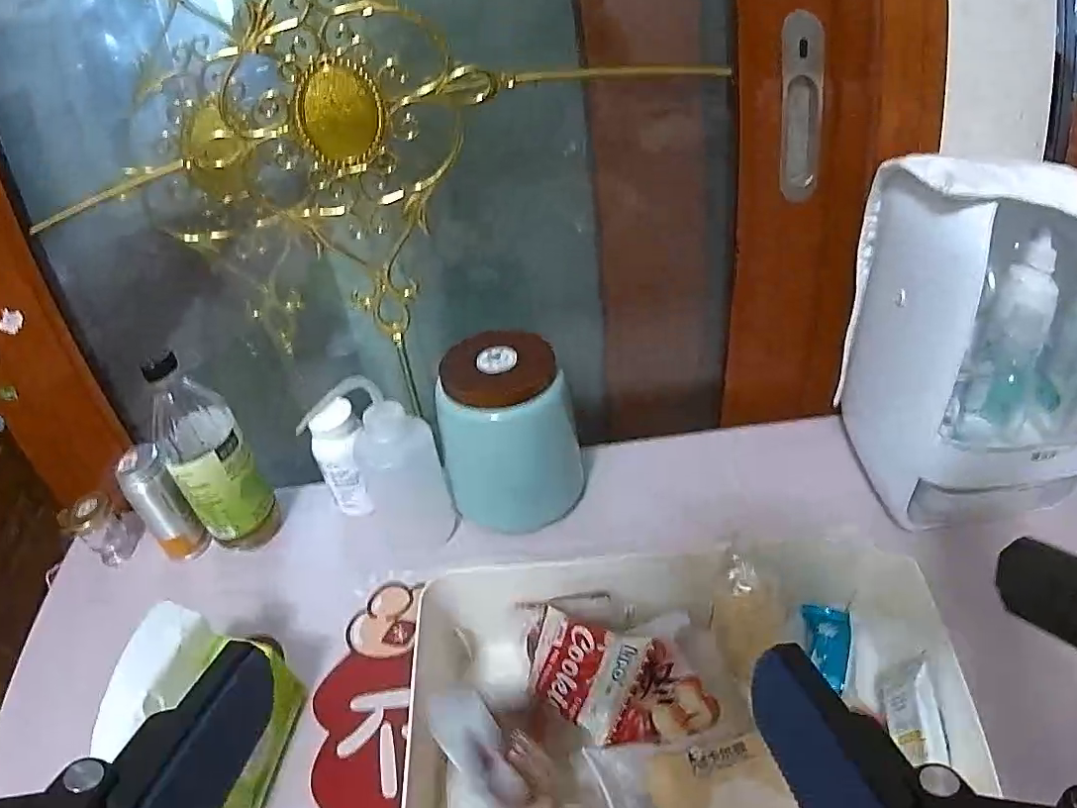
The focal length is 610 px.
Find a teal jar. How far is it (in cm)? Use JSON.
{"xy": [510, 433], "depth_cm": 43.2}
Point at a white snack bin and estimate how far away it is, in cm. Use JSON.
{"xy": [416, 800], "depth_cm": 28.1}
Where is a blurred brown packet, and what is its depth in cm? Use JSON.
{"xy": [529, 762], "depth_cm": 31.8}
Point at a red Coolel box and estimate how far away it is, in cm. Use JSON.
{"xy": [609, 682], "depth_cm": 32.9}
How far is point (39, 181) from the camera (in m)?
0.359
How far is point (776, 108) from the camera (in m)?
0.371
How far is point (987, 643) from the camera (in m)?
0.352
